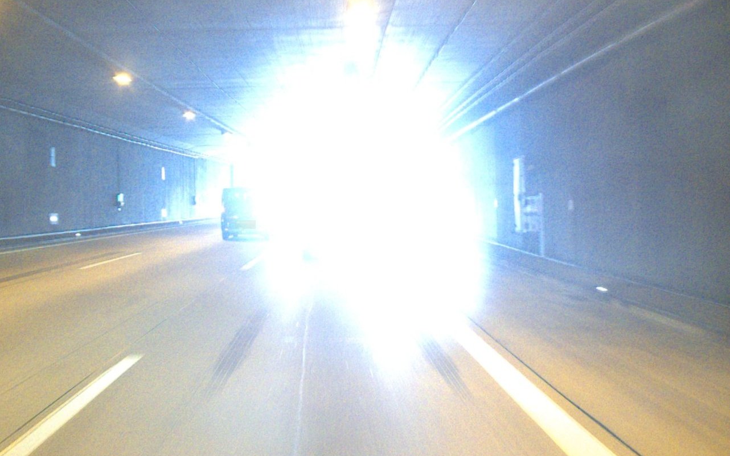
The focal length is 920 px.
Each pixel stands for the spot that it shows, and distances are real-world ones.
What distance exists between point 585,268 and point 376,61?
8.49 meters

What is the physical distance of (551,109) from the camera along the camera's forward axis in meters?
22.2

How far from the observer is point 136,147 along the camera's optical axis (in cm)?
4811

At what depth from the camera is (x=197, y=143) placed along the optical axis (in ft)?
180

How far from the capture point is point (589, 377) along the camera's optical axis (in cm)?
850

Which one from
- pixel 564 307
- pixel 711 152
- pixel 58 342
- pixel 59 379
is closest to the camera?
pixel 59 379

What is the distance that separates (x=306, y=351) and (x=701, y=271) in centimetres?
685

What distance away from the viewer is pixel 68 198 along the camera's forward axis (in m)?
36.5

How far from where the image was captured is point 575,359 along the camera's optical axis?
936 cm

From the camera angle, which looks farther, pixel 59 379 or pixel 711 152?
pixel 711 152

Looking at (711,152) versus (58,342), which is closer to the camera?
(58,342)

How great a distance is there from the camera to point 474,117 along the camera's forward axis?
32.7 metres

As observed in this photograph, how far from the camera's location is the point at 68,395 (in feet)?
23.8

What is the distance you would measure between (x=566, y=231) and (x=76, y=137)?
77.6 ft

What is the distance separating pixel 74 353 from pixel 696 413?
5831mm

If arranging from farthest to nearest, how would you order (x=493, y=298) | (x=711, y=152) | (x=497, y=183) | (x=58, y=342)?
(x=497, y=183)
(x=493, y=298)
(x=711, y=152)
(x=58, y=342)

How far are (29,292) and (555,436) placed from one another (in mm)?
10910

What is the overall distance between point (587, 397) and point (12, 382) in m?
4.79

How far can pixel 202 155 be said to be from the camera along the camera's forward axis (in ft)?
213

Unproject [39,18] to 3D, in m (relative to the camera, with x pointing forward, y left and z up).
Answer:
(17.19, 6.20, 3.79)

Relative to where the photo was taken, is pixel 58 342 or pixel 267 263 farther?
pixel 267 263

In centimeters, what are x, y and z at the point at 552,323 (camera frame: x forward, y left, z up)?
(1222, -247, -119)

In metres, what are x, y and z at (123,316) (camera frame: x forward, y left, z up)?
(12.34, 3.26, -1.13)
